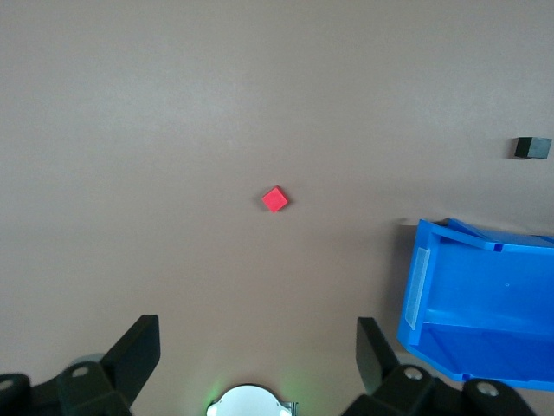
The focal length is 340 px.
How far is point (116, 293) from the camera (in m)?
0.683
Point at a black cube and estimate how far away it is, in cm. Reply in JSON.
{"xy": [531, 146], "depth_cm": 57.1}
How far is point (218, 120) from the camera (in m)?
0.605
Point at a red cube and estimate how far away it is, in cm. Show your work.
Position in the image: (275, 199)
Edge pixels: (267, 206), (283, 192)
Apparent size = sqrt((283 - 267)**2 + (206 - 192)**2) = 21 px
Actual size ~ 4.0 cm
Depth = focal length * actual size / apparent size = 340 * 4.0 / 21 = 64.8 cm
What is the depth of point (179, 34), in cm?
57.8
